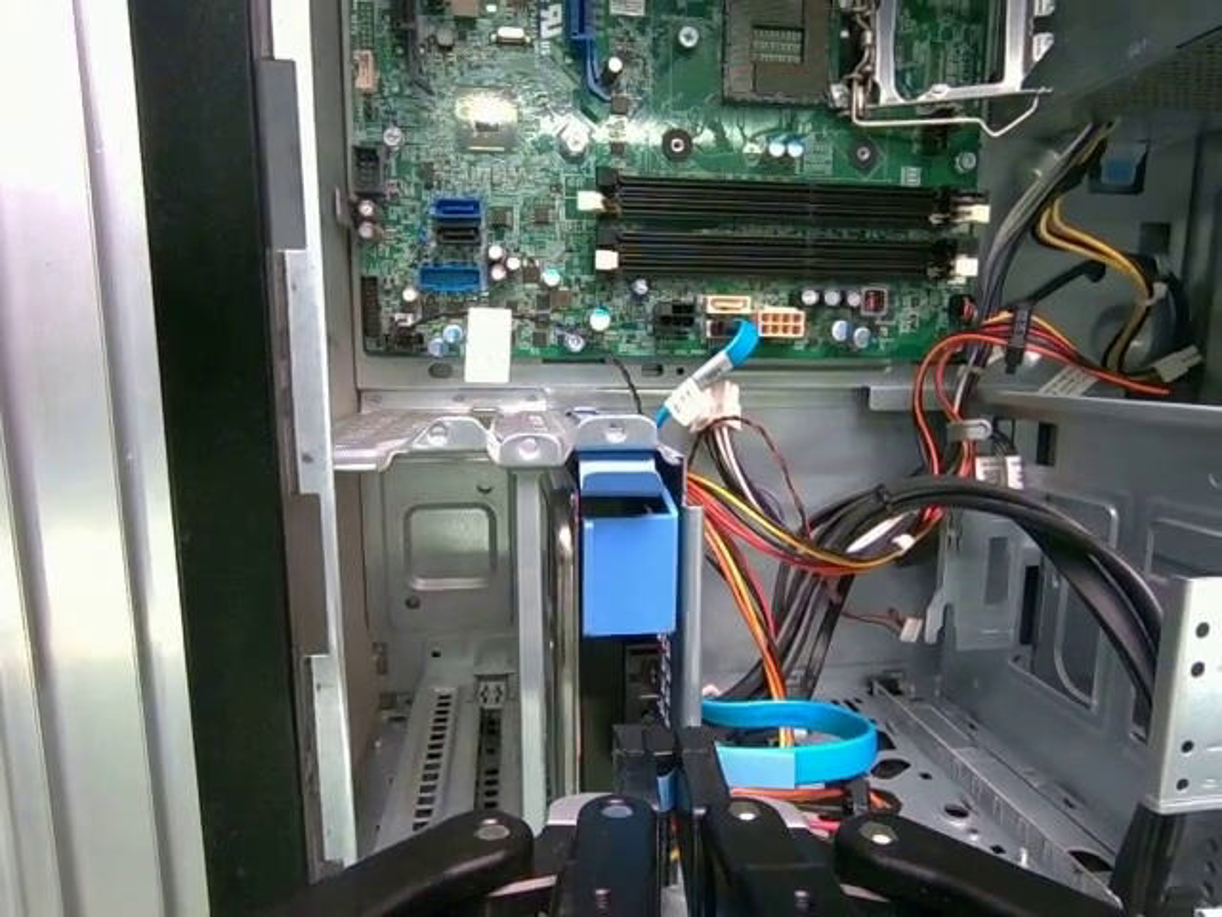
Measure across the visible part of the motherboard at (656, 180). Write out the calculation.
True span ≈ 24.2 cm
Edge pixels: (352, 180), (974, 180)
Span in pixels = 974 - 352 = 622 px
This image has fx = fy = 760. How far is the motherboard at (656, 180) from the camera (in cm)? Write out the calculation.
Distance from the camera = focal length · true span / span in pixels = 760 · 24.2 / 622 = 29.6 cm
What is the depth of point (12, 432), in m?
0.125
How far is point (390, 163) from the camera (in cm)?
27.2
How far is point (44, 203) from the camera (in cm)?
12.1
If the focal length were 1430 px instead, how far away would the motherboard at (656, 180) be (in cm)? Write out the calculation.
Distance from the camera = focal length · true span / span in pixels = 1430 · 24.2 / 622 = 55.6 cm
